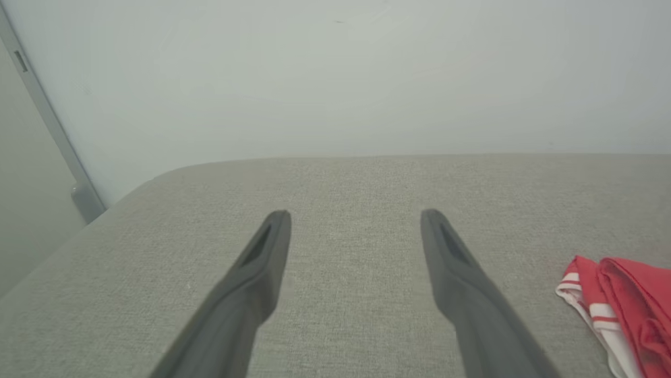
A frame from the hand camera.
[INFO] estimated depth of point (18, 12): 25.2 in
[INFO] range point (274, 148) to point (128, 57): 12.3 in
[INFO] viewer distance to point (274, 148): 27.3 in
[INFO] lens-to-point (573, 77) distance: 20.3 in
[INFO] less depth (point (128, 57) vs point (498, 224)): point (498, 224)
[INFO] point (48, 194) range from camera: 29.1 in
